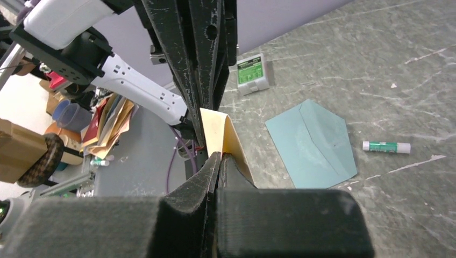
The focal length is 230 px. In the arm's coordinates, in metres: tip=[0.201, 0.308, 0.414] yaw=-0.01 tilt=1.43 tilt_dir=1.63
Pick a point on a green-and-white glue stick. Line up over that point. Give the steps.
Green-and-white glue stick: pixel (372, 146)
Going straight down, the gripper lands at: (314, 233)
Gap right in the image ≈ 0.145 m
Gap up in the image ≈ 0.153 m
Image right, in the arm's axes = (cos(yaw), sin(yaw)) = (cos(-0.01), sin(-0.01)) = (1.000, -0.010)
Image up, in the arm's axes = (-sin(yaw), cos(yaw)) = (0.010, 1.000)
Move = gap right × image right + gap up × image up = 0.145 × (1.000, -0.010) + 0.153 × (0.010, 1.000) = (0.147, 0.152) m
Goal = tip + move = (0.201, 0.308) + (0.147, 0.152) = (0.348, 0.460) m
Distance to move = √(0.147² + 0.152²) = 0.211 m
Lined up before the move (within 0.02 m)? 0.211 ≥ 0.02, so no
